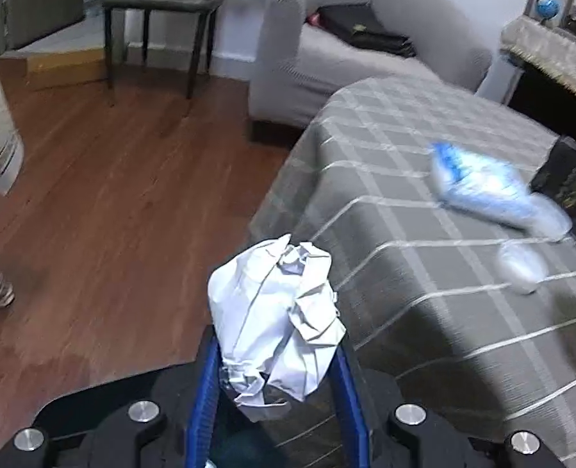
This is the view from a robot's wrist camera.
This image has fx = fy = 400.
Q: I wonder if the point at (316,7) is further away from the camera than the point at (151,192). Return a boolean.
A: True
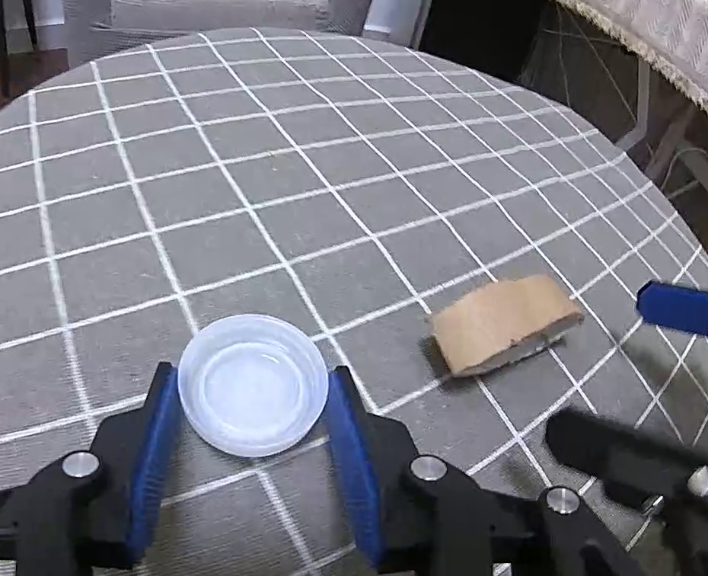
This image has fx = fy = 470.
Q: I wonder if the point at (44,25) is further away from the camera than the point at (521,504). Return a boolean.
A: True
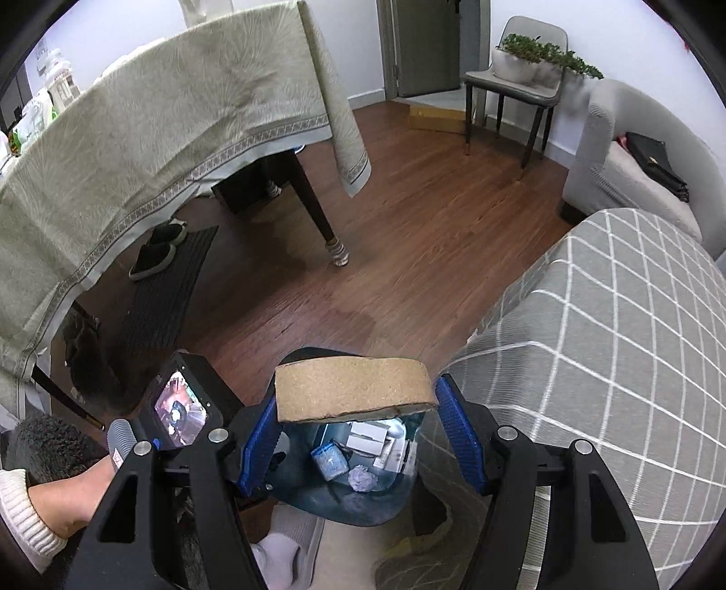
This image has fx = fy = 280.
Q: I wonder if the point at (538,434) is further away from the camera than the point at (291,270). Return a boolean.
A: False
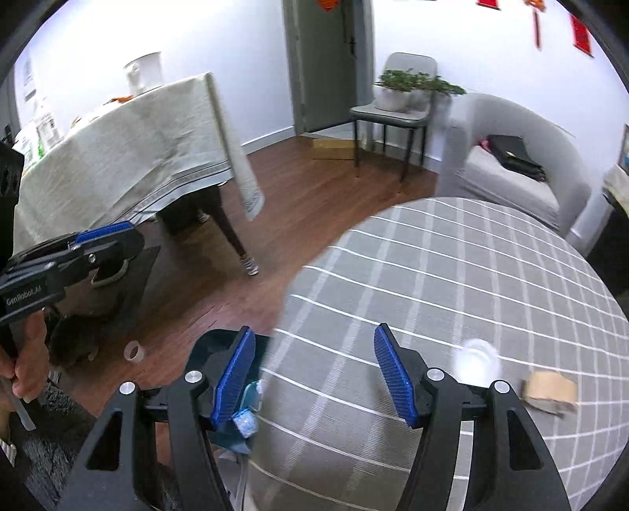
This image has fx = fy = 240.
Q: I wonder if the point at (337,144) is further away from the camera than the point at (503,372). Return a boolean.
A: True
